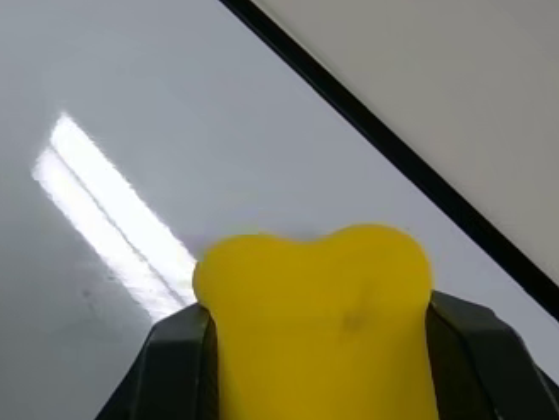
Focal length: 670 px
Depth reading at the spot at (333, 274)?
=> 9.7 centimeters
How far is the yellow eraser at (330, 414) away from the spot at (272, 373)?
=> 0.9 centimeters
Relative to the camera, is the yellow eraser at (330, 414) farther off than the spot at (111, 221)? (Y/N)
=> N
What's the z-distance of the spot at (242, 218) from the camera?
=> 12.0 centimeters
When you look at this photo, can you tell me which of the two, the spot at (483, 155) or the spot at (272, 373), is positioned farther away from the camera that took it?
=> the spot at (483, 155)
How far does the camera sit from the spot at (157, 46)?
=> 13.0 centimeters
